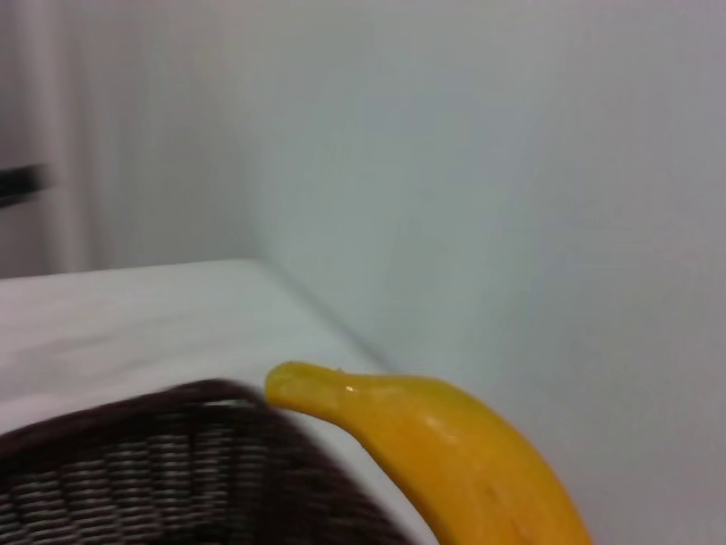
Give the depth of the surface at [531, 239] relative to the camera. Estimated at 17.9 inches.
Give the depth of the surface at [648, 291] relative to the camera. Estimated at 15.5 inches.
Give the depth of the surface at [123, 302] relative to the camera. Estimated at 25.7 inches.
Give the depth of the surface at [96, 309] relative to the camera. Estimated at 25.0 inches.
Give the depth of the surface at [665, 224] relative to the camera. Estimated at 14.9 inches.
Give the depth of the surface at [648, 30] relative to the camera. Estimated at 14.4 inches.
